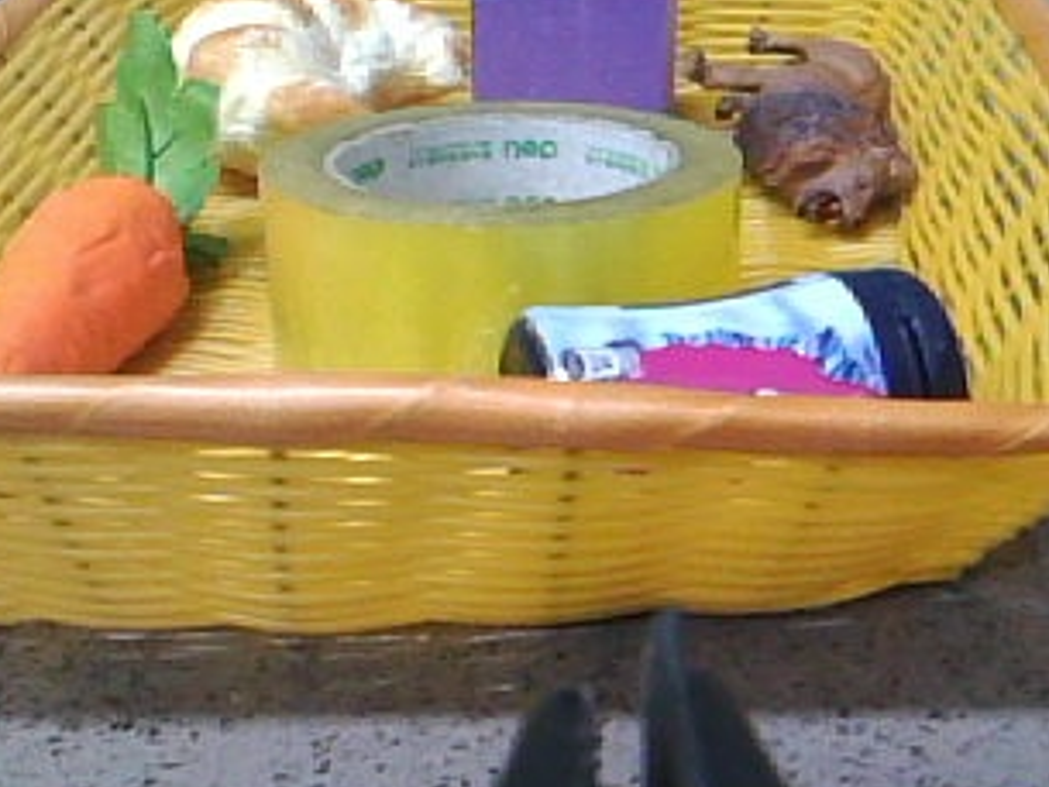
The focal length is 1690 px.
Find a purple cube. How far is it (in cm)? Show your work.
Location: (572, 8)
Endpoints: (474, 5), (677, 18)
Span in pixels = sqrt((677 - 474)^2 + (18 - 5)^2) = 203 px
Actual span: about 6.1 cm
Depth = focal length * actual span / span in pixels = 1690 * 6.1 / 203 = 50.8 cm
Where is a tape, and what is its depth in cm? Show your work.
Location: (496, 228)
Endpoints: (266, 238), (741, 238)
Span in pixels = 741 - 266 = 475 px
Actual span: about 10.4 cm
Depth = focal length * actual span / span in pixels = 1690 * 10.4 / 475 = 37.0 cm
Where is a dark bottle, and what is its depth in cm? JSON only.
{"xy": [748, 345], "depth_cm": 29.9}
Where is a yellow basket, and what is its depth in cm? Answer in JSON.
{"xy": [373, 469], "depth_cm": 26.0}
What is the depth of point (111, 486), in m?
0.27
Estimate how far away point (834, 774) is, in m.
0.27
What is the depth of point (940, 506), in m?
0.27
